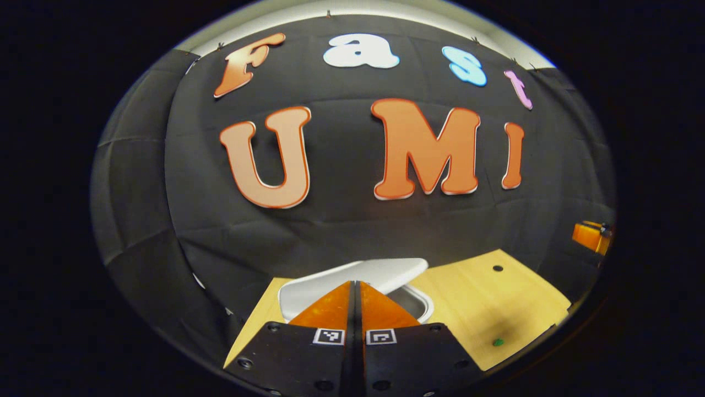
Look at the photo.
direct distance the spot at [246, 213]–the garbage bin at [416, 303]:
59.1 cm
closer to camera (the spot at [497, 244] vs the garbage bin at [416, 303]):
the garbage bin at [416, 303]
the spot at [448, 316] depth (from camera):
42.5 cm
